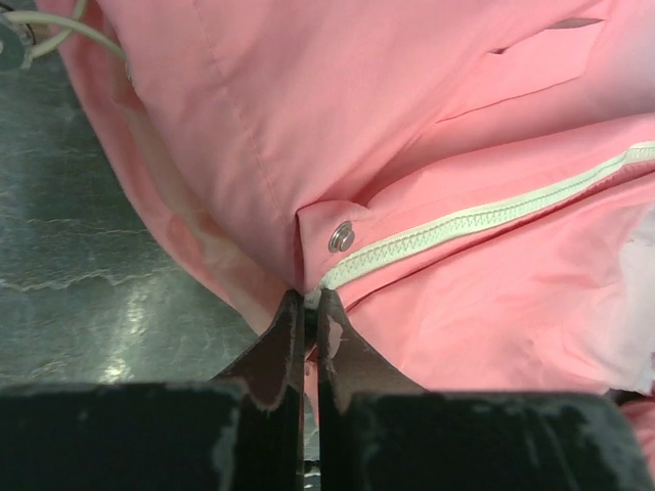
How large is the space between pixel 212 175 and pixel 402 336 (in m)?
0.105

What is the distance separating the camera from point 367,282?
0.537 ft

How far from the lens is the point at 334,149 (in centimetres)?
14.5

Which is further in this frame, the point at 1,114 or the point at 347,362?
the point at 1,114

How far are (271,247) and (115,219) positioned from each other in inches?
2.57

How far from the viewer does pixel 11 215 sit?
0.143 meters

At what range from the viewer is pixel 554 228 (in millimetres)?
241

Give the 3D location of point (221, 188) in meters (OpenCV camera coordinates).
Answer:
(-0.032, -0.017, 0.134)

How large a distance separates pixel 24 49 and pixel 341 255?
118mm

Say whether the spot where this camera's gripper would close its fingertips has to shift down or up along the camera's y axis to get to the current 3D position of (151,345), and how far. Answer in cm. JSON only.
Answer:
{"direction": "down", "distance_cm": 2.2}

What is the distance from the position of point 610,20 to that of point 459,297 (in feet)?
0.612

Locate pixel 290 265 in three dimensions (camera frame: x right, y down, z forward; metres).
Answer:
(-0.012, 0.006, 0.143)

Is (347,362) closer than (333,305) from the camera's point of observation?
Yes

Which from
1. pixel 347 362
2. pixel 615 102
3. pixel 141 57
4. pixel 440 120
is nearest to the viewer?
pixel 347 362

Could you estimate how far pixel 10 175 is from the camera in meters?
0.141

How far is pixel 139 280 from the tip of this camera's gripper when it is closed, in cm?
7.3

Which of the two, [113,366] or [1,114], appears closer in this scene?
[1,114]

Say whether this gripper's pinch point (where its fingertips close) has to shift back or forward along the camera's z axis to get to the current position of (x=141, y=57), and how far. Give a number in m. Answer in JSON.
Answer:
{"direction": "back", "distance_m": 0.027}

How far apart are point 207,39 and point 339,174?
57 mm

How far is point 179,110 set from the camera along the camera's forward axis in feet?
0.419

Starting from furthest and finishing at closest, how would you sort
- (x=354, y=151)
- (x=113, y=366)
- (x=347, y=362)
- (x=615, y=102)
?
(x=615, y=102) > (x=113, y=366) > (x=354, y=151) > (x=347, y=362)

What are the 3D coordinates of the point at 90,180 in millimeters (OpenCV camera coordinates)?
(-84, -23, 154)

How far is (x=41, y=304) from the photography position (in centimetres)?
15.4

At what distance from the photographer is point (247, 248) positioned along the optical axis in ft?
0.471

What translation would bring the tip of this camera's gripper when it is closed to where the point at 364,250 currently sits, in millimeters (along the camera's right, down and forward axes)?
(18, -18, 4)

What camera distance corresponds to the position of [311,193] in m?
0.141

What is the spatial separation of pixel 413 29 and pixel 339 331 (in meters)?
0.114
